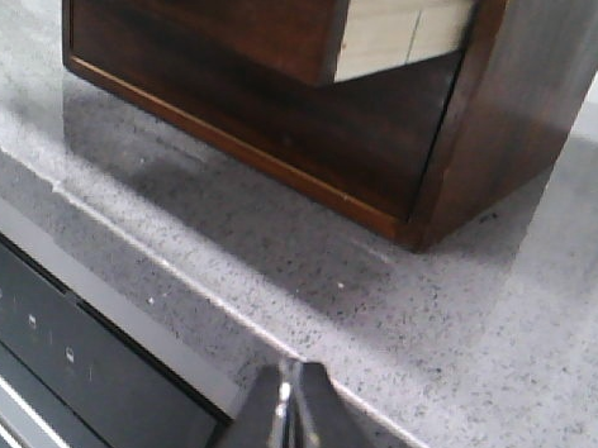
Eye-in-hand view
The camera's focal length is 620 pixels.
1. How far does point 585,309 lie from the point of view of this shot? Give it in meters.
0.341
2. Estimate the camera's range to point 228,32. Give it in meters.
0.258
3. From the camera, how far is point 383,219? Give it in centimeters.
36.4
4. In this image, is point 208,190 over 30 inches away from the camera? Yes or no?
No
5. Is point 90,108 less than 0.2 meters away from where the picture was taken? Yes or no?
No
